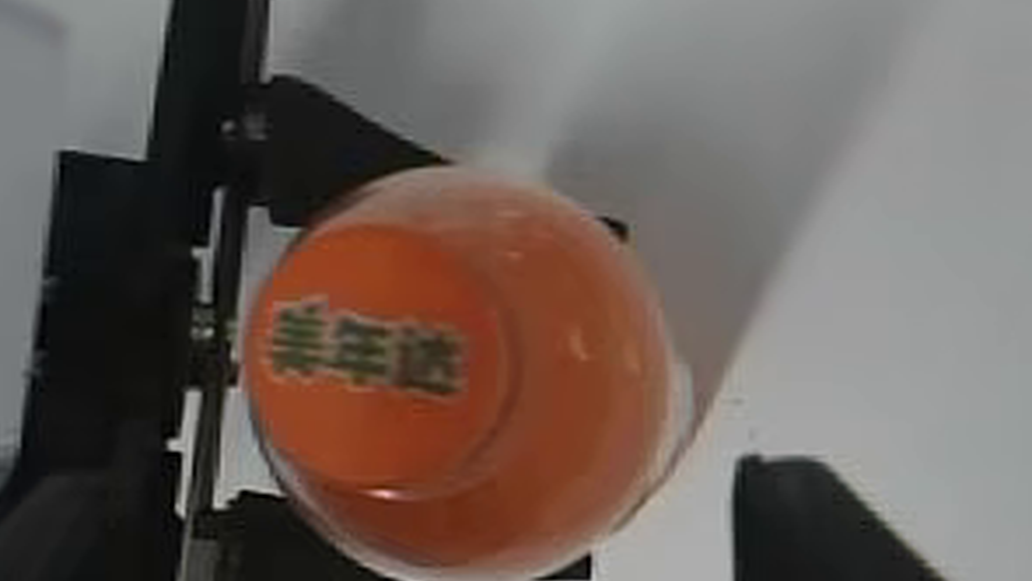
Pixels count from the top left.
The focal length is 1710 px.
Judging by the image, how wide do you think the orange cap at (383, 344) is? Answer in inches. around 1.2 in
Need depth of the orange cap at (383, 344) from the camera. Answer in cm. around 19.0 cm
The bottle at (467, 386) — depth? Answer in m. around 0.190 m
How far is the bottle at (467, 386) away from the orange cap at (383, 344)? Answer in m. around 0.010 m
